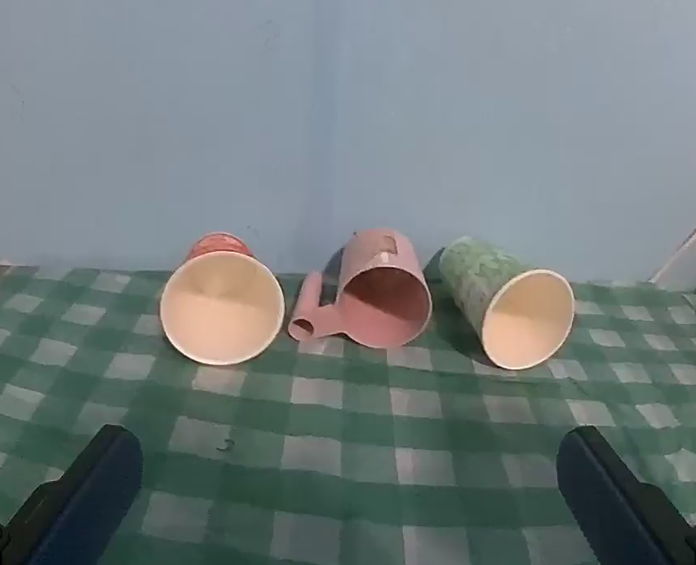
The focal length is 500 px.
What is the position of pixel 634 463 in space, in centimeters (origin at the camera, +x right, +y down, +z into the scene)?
(20.1, 12.7, 29.5)

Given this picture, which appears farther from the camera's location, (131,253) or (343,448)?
(131,253)

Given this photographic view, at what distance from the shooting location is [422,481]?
0.281 meters

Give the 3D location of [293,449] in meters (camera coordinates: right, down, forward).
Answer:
(-0.033, 0.102, 0.295)

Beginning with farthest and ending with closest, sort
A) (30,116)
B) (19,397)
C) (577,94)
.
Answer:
(577,94) > (30,116) > (19,397)

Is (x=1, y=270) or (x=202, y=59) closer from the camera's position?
(x=202, y=59)

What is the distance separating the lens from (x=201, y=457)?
277 millimetres

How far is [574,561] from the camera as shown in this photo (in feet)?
0.749

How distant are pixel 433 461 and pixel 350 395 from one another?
0.261 ft

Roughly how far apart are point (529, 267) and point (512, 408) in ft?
0.359

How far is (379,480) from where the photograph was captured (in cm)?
28.0

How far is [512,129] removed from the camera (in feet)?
1.478

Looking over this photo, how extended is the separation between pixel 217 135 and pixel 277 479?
0.302 meters

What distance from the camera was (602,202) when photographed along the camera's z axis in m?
0.496

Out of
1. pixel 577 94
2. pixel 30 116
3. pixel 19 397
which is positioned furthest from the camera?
pixel 577 94

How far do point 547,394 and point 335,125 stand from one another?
29.1cm

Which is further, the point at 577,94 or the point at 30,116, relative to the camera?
the point at 577,94

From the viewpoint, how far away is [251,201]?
1.514ft

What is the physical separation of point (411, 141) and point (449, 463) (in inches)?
11.32

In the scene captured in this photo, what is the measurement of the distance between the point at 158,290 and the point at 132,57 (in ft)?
0.712

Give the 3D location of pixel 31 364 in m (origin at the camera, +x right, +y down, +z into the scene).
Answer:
(-0.240, 0.063, 0.324)

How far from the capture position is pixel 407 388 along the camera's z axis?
0.360 meters

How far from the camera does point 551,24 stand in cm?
40.2
